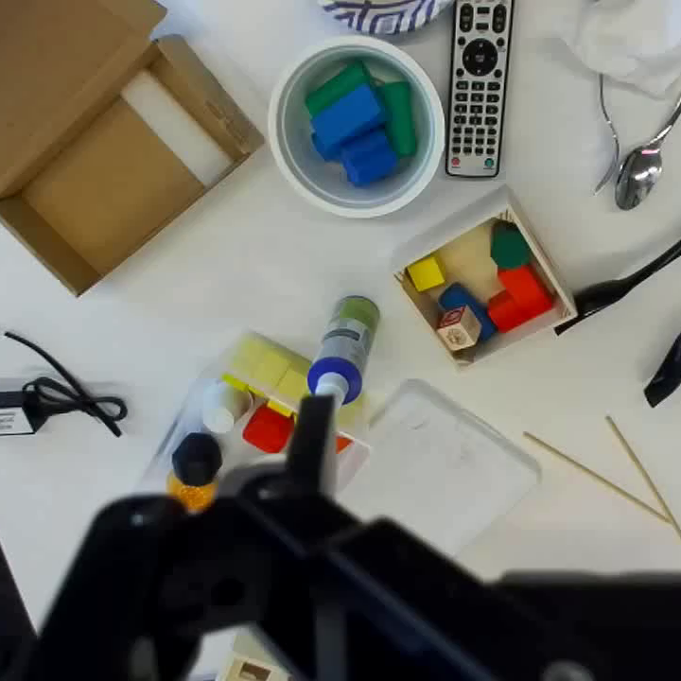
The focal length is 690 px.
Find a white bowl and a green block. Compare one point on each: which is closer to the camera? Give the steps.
White bowl: at (315, 176), depth ≈ 67.4 cm
Green block: at (349, 78), depth ≈ 60.4 cm
Compare the depths: 60.4 < 67.4
Answer: green block
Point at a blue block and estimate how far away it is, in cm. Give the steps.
Pixel: (357, 114)
Edge pixels: (319, 139), (378, 100)
Size in the image = √((378 − 319)² + (139 − 100)²) = 71 px
Actual size ≈ 6.3 cm
Distance from the camera = focal length × actual size ÷ size in the image = 690 × 6.3 ÷ 71 = 61.2 cm
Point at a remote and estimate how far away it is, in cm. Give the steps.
Pixel: (475, 143)
Edge pixels: (450, 85), (505, 90)
Size in the image = √((505 − 450)² + (90 − 85)²) = 55 px
Actual size ≈ 4.9 cm
Distance from the camera = focal length × actual size ÷ size in the image = 690 × 4.9 ÷ 55 = 61.5 cm
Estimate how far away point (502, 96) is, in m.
0.62
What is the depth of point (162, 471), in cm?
89.2
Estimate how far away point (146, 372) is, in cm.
82.8
